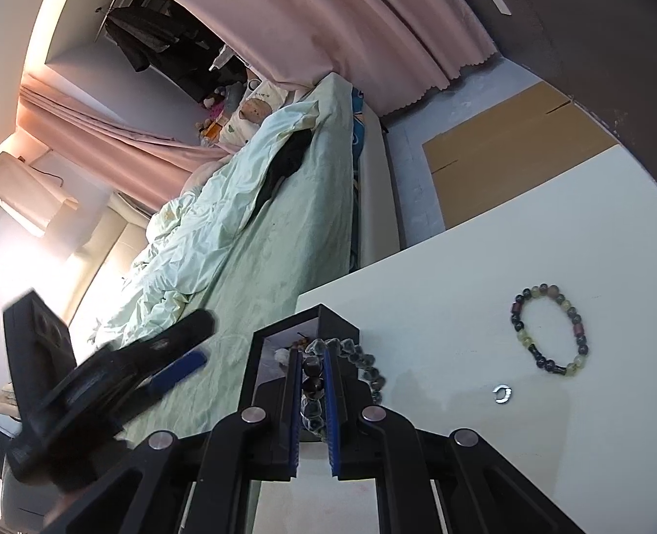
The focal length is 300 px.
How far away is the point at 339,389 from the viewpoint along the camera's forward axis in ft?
0.29

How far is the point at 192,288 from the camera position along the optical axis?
810 millimetres

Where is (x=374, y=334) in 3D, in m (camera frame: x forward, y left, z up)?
(0.293, -0.046, -0.067)

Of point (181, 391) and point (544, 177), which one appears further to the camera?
point (544, 177)

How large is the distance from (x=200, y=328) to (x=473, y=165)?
1.08 metres

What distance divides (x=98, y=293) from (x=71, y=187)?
3.323 ft

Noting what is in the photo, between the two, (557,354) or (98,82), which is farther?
(98,82)

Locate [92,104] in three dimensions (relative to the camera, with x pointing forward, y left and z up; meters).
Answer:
(1.464, 1.729, 1.261)

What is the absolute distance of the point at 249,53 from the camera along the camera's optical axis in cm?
114.9

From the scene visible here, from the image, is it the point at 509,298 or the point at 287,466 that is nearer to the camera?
the point at 287,466

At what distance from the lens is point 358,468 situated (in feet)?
0.21

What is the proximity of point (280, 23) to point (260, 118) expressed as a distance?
0.65 m

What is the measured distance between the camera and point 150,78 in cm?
189.3

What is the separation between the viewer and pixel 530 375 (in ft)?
0.54

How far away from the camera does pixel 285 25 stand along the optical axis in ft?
3.67

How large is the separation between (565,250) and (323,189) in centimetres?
52.8

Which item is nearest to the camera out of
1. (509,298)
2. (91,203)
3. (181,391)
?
(509,298)

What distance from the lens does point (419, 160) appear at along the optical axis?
1211mm

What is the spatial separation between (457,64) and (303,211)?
1337 millimetres

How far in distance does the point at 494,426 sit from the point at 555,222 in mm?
174

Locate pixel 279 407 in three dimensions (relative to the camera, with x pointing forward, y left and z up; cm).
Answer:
(8.3, 1.4, -4.3)

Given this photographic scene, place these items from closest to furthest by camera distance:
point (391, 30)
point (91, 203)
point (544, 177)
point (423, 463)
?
point (423, 463), point (544, 177), point (391, 30), point (91, 203)

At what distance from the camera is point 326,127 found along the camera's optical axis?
2.817 feet
